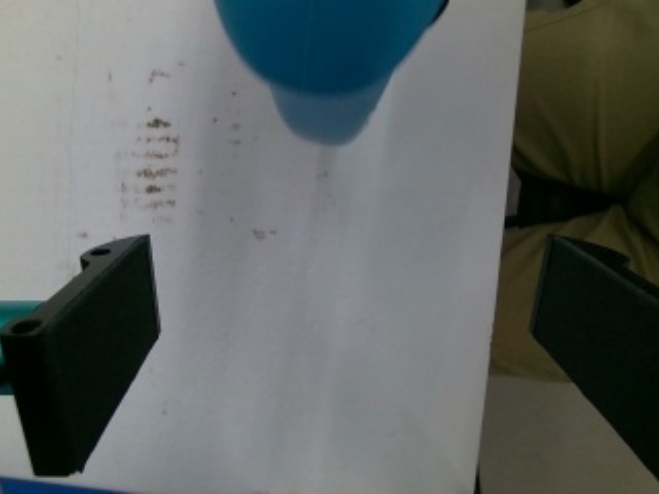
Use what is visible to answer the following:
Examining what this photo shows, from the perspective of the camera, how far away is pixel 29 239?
30.7 cm

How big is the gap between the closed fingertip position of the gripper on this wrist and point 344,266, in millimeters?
192

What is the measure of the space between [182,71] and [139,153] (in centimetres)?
6.4

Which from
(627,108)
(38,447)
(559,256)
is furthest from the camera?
(627,108)

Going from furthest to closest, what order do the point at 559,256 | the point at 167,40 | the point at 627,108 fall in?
1. the point at 627,108
2. the point at 167,40
3. the point at 559,256

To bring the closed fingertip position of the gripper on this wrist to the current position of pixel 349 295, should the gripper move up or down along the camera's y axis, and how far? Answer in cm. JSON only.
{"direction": "down", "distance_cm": 2.5}

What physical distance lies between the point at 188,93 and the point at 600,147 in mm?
379

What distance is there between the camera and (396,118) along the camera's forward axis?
0.299 meters

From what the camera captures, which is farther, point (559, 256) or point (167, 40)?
point (167, 40)

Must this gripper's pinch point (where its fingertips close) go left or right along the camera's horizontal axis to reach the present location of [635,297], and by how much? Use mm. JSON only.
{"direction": "right", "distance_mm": 49}

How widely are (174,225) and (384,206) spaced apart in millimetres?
145

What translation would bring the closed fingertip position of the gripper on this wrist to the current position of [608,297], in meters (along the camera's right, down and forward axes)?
(0.048, 0.002, -0.029)

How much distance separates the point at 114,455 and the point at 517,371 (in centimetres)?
36.6

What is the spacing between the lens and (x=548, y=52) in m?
0.416

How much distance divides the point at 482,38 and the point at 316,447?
0.298 m

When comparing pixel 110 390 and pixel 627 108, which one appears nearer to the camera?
pixel 110 390

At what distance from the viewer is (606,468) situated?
0.946m

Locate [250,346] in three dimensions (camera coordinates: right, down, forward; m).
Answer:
(-0.055, 0.070, 0.309)

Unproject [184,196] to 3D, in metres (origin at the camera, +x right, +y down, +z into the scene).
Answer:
(-0.100, -0.035, 0.304)

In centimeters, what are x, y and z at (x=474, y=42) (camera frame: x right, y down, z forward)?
(9.4, -13.4, 29.6)

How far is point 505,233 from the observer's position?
49.0cm

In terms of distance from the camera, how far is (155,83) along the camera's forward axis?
0.299 m

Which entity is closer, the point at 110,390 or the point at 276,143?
the point at 110,390

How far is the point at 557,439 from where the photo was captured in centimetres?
93.2

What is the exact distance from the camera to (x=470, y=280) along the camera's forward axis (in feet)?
1.001

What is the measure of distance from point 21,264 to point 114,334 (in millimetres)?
289

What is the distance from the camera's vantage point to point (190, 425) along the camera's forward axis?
31.2 cm
